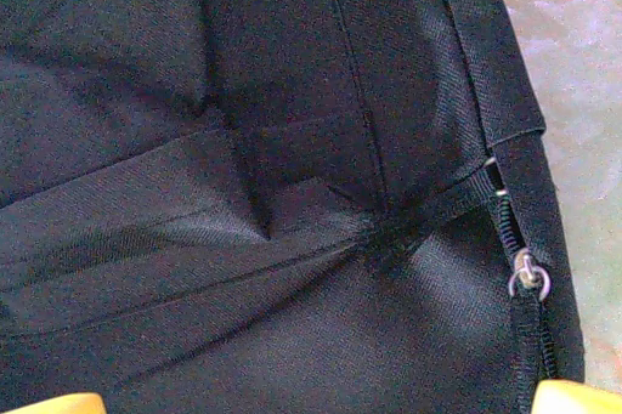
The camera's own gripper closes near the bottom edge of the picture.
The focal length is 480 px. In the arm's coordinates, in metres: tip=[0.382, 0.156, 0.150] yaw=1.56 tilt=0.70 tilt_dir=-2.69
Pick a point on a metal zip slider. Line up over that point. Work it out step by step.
Metal zip slider: at (529, 272)
Where the gripper would land: (395, 368)
Gap right in the image ~ 0.044 m
Gap up in the image ~ 0.028 m
Image right, in the arm's axes = (cos(yaw), sin(yaw)) = (cos(1.56), sin(1.56)) = (0.011, 1.000)
Image up, in the arm's axes = (-sin(yaw), cos(yaw)) = (-1.000, 0.011)
Move = gap right * image right + gap up * image up = 0.044 * (0.011, 1.000) + 0.028 * (-1.000, 0.011) = (-0.028, 0.044) m
New position = tip + move = (0.382, 0.156) + (-0.028, 0.044) = (0.354, 0.200) m
Length of the move = sqrt((-0.028)**2 + 0.044**2) = 0.052 m
Lined up to begin with (within 0.02 m)? 0.052 >= 0.02, so no
